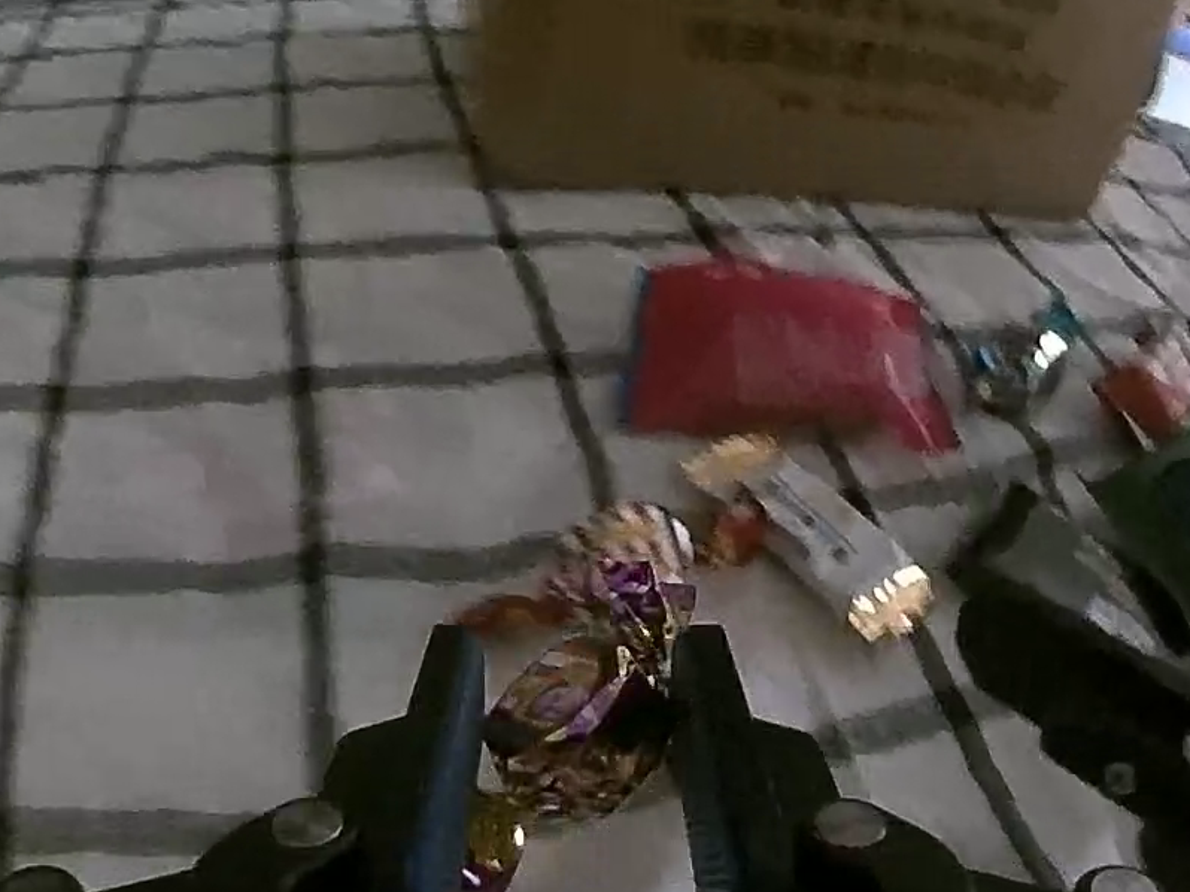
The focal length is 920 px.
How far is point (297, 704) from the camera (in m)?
0.149
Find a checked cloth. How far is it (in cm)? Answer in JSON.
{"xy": [60, 448], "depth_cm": 18.0}
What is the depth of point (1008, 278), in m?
0.275
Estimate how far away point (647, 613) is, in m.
0.141
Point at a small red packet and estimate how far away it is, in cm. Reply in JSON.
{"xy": [738, 346], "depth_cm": 20.6}
